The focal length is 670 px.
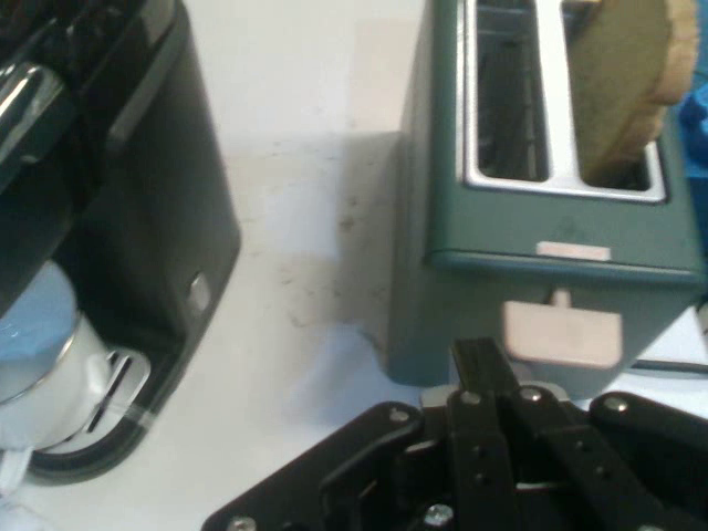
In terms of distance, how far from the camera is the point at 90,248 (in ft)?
1.11

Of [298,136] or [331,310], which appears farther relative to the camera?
[298,136]

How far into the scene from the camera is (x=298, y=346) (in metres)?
0.44

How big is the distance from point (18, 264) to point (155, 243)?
89 mm

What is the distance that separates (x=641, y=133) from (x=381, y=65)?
0.30 metres

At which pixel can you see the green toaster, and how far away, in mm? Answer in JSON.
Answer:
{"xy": [531, 266], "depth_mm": 297}

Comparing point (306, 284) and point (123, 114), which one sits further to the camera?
point (306, 284)

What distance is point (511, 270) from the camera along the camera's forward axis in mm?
297

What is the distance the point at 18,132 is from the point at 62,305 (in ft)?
0.54

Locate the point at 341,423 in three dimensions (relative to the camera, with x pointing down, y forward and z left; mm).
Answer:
(99, 415, 9)

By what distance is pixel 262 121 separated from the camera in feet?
1.77

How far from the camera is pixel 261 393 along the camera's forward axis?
0.42m

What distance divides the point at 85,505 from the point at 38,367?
0.295 ft

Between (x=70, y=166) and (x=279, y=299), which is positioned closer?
(x=70, y=166)

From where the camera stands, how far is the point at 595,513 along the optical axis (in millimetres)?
97

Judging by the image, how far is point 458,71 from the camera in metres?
0.35

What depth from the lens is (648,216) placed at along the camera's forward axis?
1.024 ft

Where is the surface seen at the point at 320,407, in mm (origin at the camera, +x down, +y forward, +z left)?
(90, 420, 22)

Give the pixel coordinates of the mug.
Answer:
(44,365)
